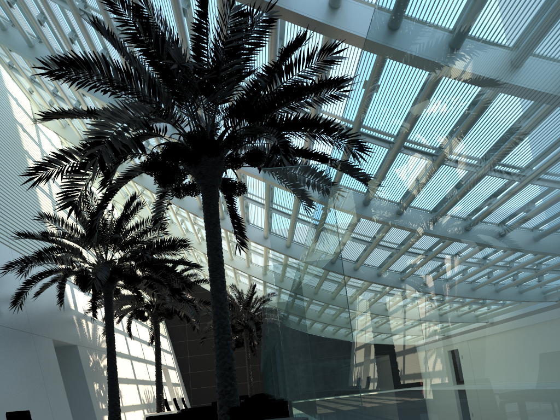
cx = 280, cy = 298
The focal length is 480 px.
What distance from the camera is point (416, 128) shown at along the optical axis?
1793mm

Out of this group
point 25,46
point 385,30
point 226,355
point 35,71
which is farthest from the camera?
point 35,71

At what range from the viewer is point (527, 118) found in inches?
43.8

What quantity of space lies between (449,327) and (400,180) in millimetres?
710

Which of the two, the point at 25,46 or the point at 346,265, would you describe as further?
the point at 25,46

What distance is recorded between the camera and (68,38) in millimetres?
11915

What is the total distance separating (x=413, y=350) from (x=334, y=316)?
1.32 metres

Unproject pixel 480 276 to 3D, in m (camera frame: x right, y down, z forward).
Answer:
(0.60, -0.06, 1.42)

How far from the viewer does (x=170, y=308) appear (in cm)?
1800

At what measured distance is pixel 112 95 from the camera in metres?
13.4

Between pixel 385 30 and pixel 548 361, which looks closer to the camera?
pixel 548 361

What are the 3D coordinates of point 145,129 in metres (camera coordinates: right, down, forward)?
(-2.02, -2.54, 7.14)

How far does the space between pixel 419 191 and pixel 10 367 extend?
11.7 m

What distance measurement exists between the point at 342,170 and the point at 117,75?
425 centimetres

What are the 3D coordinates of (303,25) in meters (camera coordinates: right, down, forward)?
(0.36, -4.18, 7.30)

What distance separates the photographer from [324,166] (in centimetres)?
360

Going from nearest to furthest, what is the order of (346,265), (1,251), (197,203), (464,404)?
(464,404)
(346,265)
(1,251)
(197,203)

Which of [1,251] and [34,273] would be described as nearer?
[1,251]

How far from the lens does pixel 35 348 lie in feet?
42.0

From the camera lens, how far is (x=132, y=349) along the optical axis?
23582 millimetres

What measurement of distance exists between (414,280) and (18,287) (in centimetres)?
1339

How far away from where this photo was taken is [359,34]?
709 cm

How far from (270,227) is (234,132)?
368 cm
